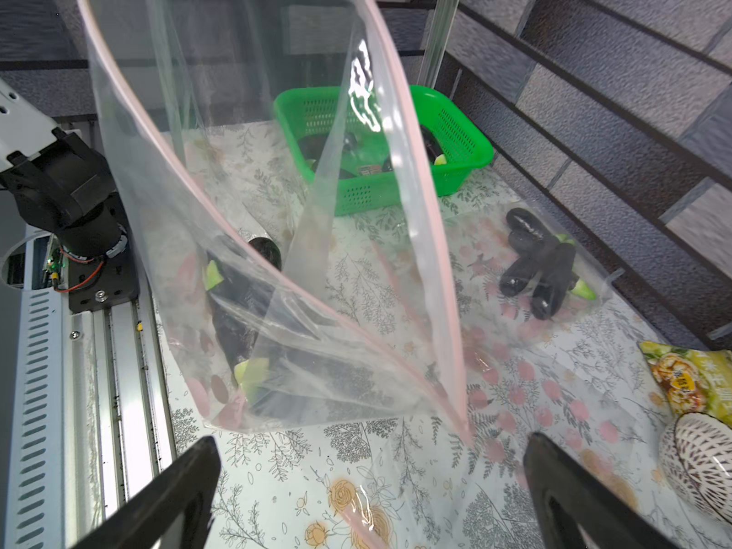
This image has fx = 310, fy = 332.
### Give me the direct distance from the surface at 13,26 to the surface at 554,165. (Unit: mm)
942 mm

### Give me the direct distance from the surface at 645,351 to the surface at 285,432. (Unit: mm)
556 mm

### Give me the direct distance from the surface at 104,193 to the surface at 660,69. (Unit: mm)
791 mm

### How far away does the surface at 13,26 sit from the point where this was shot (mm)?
467 mm

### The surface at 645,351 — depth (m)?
0.485 m

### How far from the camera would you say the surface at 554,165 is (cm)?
63.8 cm

